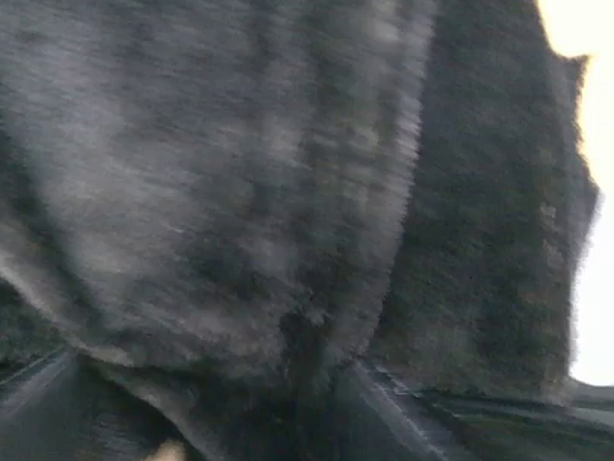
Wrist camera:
Give an estimate of the distance between the spot at pixel [76, 26] and the pillowcase at pixel [209, 219]. I need it in mm. Answer in JSON.
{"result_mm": 49}
From this vantage point, how far off is the pillowcase at pixel [209, 219]? I need it in mm. Answer in JSON.
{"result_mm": 122}
Give me the direct distance from the spot at pixel [239, 50] to the spot at pixel [462, 188]. I need it in mm. Answer in JSON.
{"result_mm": 61}
Please tell me the depth of the spot at pixel [76, 26] as seen from the camera. I need it in mm. Answer in JSON.
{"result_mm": 121}
Judge whether the spot at pixel [103, 171] lies more than 200 mm away from the camera. Answer in JSON.
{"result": false}
Hey, which is nearer the camera, the spot at pixel [462, 188] or the spot at pixel [174, 62]? Answer in JSON.
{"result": "spot at pixel [174, 62]"}
Range to the spot at pixel [330, 275]? I need it in mm. Answer in JSON.
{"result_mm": 130}
